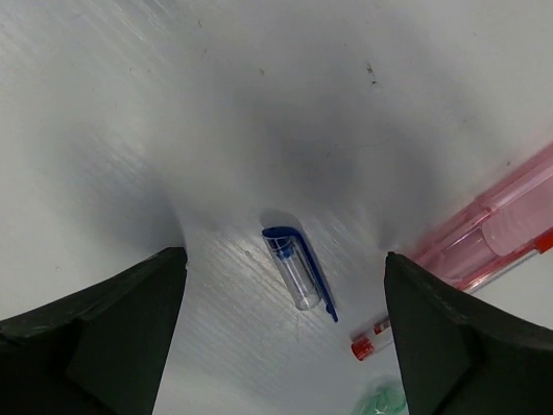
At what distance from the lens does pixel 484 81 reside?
13.0 cm

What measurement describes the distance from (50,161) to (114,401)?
0.261ft

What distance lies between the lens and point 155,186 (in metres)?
0.140

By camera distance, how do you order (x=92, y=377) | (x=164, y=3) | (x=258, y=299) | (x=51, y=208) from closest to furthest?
(x=92, y=377)
(x=164, y=3)
(x=51, y=208)
(x=258, y=299)

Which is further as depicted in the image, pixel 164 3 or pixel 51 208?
pixel 51 208

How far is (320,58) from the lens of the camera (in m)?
0.125

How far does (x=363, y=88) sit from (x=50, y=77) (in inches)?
3.72

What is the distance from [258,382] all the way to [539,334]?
0.134 m

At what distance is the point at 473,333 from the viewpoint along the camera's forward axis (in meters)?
0.073

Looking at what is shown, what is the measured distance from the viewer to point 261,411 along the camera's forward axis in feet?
0.621

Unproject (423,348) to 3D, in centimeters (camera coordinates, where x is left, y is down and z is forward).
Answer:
(-3.6, 3.5, 9.8)

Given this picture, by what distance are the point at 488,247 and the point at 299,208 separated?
0.234 ft

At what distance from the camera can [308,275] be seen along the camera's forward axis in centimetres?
15.8

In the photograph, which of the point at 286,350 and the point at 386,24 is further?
the point at 286,350

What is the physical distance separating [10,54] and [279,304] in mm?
121

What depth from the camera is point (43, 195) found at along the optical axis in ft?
0.459

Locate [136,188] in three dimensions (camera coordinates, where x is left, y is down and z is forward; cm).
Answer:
(4.7, -0.6, 14.0)

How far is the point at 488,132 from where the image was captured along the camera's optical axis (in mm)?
137

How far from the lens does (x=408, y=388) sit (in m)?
0.112

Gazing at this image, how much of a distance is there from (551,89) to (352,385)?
0.145 meters

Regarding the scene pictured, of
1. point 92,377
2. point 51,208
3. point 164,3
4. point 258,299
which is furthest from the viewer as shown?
point 258,299

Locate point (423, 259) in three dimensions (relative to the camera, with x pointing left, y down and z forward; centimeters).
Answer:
(-5.5, 1.9, 14.9)
